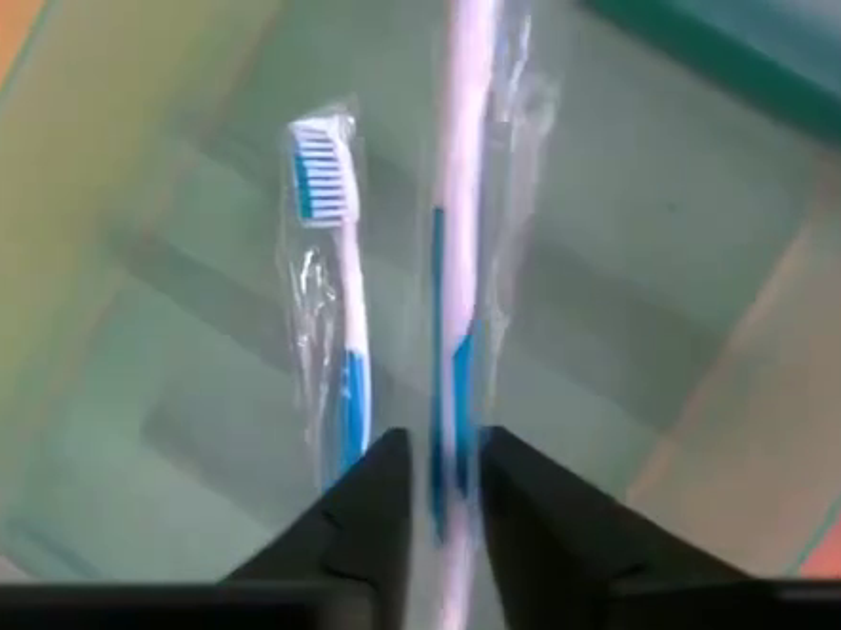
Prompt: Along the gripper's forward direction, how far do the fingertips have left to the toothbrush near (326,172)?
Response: about 2.8 inches

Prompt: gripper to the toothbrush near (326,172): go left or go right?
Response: left

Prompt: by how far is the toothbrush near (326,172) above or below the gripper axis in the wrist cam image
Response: up: 1.6 inches

